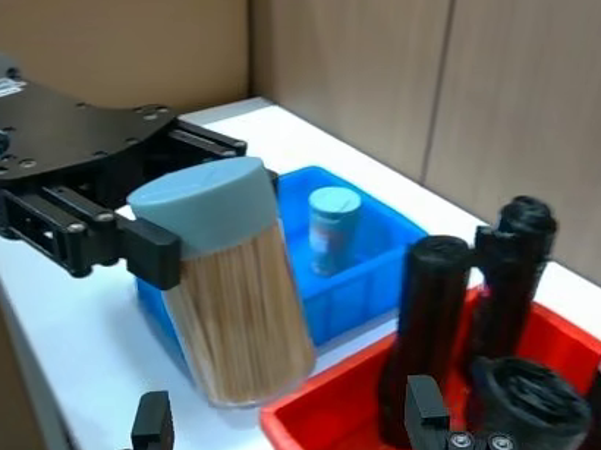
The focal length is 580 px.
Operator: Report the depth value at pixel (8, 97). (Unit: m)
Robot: approx. 0.245 meters
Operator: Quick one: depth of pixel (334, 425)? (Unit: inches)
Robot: approx. 16.2 inches
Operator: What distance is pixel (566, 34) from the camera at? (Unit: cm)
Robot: approx. 54.4 centimeters
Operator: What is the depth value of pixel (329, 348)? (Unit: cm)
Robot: approx. 51.0 centimeters
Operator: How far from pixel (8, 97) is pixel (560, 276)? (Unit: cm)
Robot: approx. 55.3 centimeters
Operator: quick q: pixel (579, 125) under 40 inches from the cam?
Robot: yep
